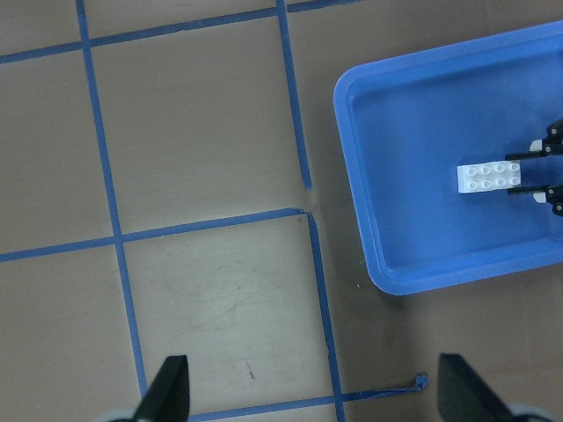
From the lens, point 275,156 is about 19.5 inches away.
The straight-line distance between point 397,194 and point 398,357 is 7.9 inches.
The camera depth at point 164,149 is 19.7 inches.
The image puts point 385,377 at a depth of 19.9 inches.
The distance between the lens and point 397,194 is 19.4 inches.
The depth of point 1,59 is 19.7 inches.
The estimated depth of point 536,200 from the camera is 18.3 inches.
